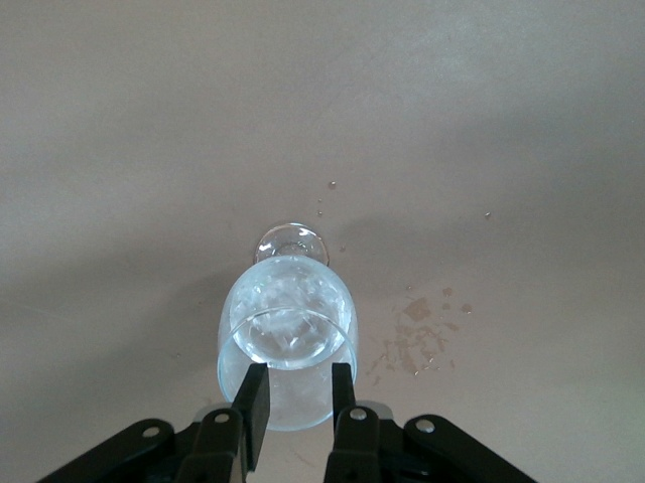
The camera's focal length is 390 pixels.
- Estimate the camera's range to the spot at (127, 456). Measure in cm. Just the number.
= 9.8
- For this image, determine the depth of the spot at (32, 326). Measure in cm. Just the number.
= 36.5
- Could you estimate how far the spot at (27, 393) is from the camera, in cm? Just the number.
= 37.9
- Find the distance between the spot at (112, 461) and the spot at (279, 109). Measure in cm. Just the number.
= 29.7
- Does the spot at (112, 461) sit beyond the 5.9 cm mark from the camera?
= yes
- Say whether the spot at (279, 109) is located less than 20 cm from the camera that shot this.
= no
